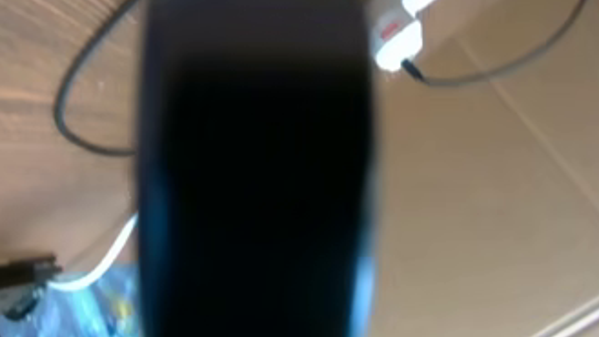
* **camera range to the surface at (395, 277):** 945 mm
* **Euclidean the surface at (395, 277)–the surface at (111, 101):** 652 mm
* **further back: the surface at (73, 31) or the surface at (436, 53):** The surface at (436, 53)
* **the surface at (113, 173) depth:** 515 mm
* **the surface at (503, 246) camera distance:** 918 mm
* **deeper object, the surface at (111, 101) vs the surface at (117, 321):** The surface at (117, 321)
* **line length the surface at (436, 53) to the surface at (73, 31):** 734 mm
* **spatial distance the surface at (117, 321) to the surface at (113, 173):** 595 mm
